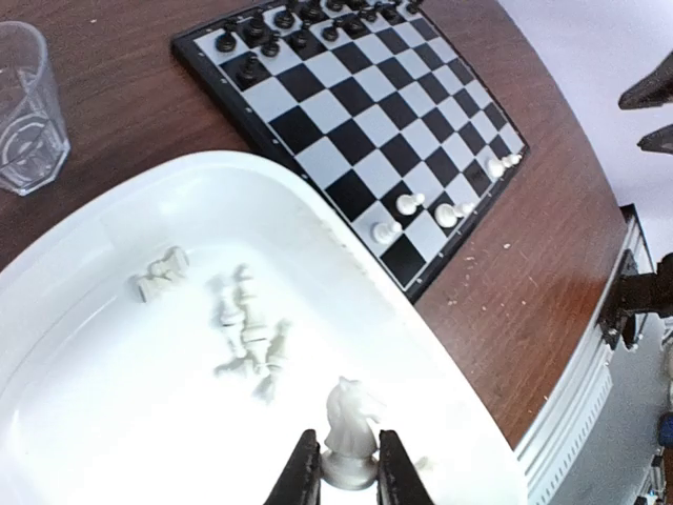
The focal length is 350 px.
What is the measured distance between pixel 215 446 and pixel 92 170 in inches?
8.01

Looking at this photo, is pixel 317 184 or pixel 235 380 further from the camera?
pixel 317 184

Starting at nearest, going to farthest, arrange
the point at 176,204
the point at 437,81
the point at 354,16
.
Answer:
the point at 176,204
the point at 354,16
the point at 437,81

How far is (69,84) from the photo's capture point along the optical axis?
0.623ft

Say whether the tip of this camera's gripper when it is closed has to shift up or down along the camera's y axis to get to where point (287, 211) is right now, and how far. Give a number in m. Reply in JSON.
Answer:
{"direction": "up", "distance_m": 0.080}

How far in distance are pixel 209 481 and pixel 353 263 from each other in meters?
0.174

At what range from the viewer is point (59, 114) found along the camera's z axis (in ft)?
0.580

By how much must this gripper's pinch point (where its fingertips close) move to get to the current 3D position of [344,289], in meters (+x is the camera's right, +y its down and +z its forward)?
(-0.002, -0.038, 0.109)

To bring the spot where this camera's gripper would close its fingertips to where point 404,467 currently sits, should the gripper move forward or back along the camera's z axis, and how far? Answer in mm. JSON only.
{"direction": "back", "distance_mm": 21}

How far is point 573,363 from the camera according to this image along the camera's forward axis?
0.377 metres

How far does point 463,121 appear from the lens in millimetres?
326

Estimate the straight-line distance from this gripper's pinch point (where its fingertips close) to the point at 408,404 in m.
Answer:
0.168

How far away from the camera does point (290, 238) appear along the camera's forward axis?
20.2 cm

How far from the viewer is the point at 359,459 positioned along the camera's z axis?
0.086m

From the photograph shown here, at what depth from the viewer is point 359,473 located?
83 millimetres

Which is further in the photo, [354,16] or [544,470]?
[544,470]

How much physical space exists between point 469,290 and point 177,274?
24.6cm

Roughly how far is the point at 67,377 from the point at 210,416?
0.322 feet

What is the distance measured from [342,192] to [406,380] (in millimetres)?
141

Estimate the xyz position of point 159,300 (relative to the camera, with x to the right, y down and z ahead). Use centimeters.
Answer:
(-11.7, 2.3, 20.0)

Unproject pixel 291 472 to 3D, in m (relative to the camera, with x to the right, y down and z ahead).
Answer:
(-0.012, 0.047, 0.070)

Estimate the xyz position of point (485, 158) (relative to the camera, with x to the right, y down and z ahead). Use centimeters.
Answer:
(14.1, -10.6, 33.1)

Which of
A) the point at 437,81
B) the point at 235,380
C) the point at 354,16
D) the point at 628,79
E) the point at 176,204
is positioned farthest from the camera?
the point at 628,79

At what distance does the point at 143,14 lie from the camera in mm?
220

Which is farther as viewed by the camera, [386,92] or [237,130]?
[386,92]

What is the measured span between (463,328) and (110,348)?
279 millimetres

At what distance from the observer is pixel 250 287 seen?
0.220 meters
